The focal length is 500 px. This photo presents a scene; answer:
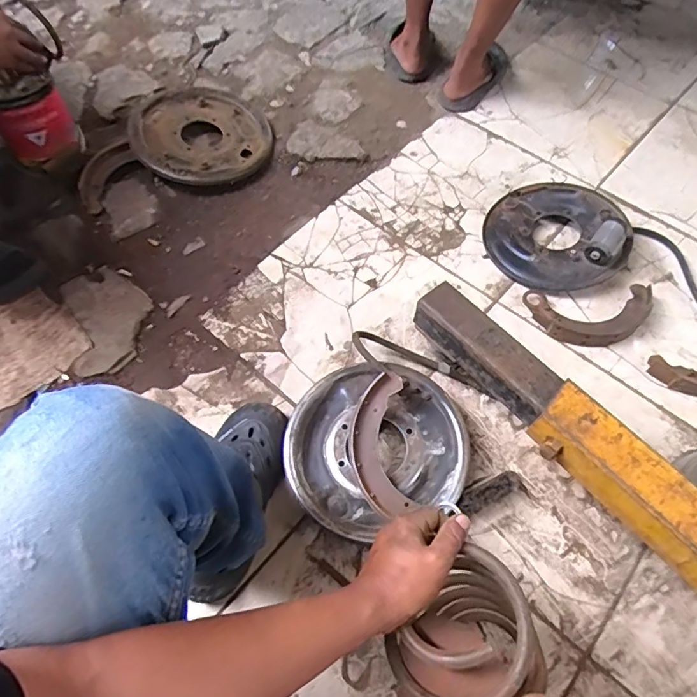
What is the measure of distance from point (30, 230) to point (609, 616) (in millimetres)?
1170

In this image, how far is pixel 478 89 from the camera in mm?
1169

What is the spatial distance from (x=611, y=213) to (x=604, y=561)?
0.63m

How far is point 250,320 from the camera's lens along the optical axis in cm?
91.0

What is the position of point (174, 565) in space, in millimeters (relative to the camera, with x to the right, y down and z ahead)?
(-124, 154, 353)

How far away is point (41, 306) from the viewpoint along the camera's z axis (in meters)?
0.86

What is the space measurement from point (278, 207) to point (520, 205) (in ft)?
1.62

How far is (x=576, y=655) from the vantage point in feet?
2.17

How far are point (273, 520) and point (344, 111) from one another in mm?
923

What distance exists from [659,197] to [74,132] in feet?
4.05

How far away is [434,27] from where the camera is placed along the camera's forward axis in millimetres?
1372

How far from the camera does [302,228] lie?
3.355ft

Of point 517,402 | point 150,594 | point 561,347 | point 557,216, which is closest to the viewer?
point 150,594

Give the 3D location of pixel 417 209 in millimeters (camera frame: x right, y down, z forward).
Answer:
(147, -295, 1056)

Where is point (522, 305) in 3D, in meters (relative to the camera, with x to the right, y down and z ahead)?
(0.325, -0.080, 0.929)

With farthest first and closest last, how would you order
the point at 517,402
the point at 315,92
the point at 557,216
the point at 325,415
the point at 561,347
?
the point at 315,92
the point at 557,216
the point at 561,347
the point at 325,415
the point at 517,402

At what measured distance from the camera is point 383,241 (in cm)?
101.6

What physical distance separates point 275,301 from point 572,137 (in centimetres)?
80.0

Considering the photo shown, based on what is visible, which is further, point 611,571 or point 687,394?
point 687,394

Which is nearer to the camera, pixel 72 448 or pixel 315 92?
pixel 72 448

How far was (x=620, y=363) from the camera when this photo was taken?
0.88m

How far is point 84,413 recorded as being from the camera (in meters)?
0.31

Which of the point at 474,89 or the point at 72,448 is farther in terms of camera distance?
the point at 474,89
